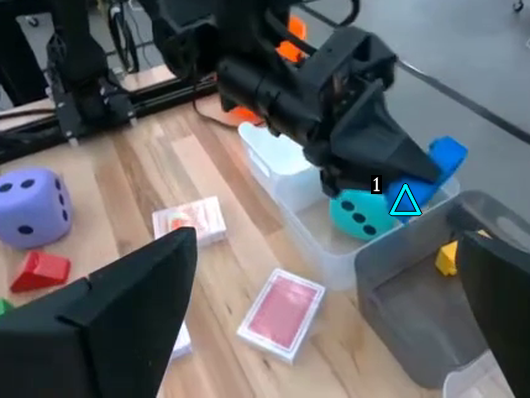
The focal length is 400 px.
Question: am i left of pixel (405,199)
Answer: Yes.

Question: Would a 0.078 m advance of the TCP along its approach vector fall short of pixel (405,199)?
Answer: Yes.

